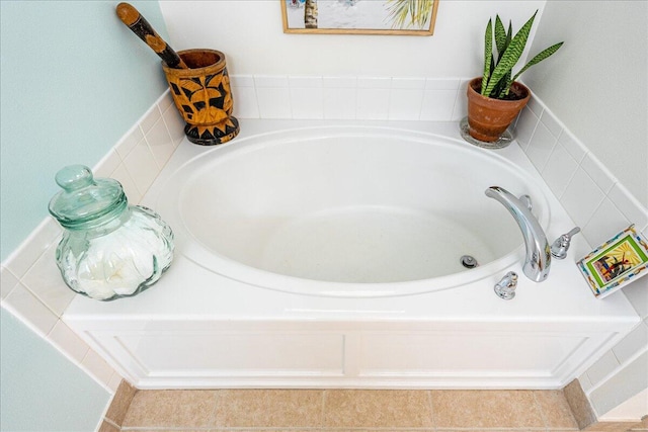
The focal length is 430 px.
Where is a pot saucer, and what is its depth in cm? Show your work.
Location: (483, 143)
Edge pixels: (459, 128), (509, 143)
Size in the image = sqrt((509 - 459)**2 + (143 - 128)**2) = 52 px
Actual size ~ 17.1 cm
Depth = focal length * actual size / size in the image = 430 * 17.1 / 52 = 141.4 cm
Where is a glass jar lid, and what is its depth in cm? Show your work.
Location: (85, 197)
Edge pixels: (54, 196), (127, 199)
Size in the image = sqrt((127 - 54)**2 + (199 - 196)**2) = 73 px
Actual size ~ 14.6 cm
Depth = focal length * actual size / size in the image = 430 * 14.6 / 73 = 86.0 cm
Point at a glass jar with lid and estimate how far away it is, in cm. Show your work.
Location: (106, 237)
Edge pixels: (58, 172), (146, 288)
Size in the image = sqrt((146 - 58)**2 + (288 - 172)**2) = 146 px
Actual size ~ 30.3 cm
Depth = focal length * actual size / size in the image = 430 * 30.3 / 146 = 89.2 cm
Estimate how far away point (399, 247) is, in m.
1.511
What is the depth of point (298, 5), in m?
1.270
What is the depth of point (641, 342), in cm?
94.4
